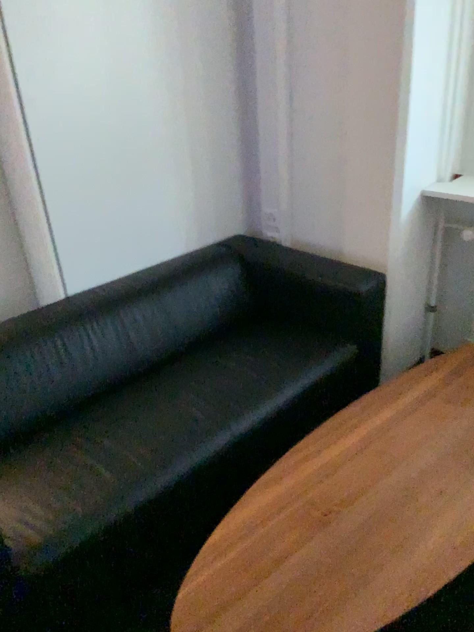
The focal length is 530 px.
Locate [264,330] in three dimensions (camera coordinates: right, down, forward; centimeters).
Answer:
(12, 9, 226)

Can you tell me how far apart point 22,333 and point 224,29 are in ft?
4.96

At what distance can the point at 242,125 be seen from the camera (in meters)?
2.50

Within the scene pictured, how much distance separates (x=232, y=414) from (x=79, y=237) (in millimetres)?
932

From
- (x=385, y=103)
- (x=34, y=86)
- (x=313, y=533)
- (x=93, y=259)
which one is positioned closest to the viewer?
(x=313, y=533)

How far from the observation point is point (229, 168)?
98.9 inches

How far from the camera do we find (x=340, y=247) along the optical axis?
2.42 metres

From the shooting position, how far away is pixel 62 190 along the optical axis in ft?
6.42

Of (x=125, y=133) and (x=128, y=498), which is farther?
(x=125, y=133)

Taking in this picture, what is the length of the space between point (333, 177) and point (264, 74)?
57cm

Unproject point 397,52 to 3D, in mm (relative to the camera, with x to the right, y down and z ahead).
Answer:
(572, -910, 1873)

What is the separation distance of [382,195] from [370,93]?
1.27 feet

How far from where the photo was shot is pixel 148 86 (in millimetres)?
2072

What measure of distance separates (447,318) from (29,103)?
6.74 ft

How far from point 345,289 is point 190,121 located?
3.22 feet

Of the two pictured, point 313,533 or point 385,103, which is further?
point 385,103

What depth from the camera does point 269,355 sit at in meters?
2.04

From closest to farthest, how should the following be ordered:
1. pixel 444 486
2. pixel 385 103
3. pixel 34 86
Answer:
pixel 444 486 → pixel 34 86 → pixel 385 103

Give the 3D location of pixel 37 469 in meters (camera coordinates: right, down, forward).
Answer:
(-0.59, 0.47, 1.56)

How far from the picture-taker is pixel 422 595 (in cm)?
115

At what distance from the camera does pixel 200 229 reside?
2.49m

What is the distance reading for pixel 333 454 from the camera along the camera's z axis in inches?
61.7

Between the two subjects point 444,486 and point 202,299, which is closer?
point 444,486
